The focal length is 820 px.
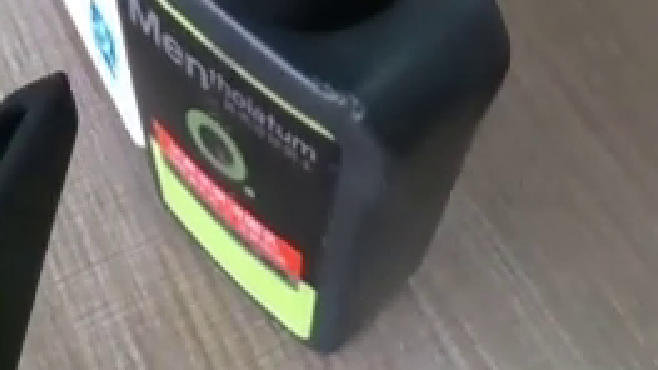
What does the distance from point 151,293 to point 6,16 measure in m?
0.10

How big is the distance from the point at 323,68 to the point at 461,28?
23 mm

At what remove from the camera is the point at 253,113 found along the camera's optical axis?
0.13 m

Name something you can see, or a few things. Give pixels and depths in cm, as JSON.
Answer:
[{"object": "black bottle", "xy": [306, 116], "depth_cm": 12.2}]

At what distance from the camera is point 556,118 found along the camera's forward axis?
23.5cm

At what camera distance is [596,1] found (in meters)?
0.26

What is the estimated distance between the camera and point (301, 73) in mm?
117

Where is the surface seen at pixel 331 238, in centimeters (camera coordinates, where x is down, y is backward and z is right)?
(0.9, -14.4, 0.0)

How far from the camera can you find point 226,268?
0.629 ft

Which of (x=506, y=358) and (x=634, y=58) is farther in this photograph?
(x=634, y=58)

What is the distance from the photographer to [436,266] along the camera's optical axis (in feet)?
0.69

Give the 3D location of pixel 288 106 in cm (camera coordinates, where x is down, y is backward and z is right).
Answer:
(-1.2, -12.4, -0.6)

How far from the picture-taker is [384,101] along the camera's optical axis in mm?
117

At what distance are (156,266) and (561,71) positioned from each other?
0.432ft

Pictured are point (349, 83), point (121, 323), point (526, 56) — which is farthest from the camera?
point (526, 56)

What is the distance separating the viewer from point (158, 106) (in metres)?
0.16

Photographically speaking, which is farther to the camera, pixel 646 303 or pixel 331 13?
pixel 646 303

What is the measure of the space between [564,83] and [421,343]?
0.09 meters
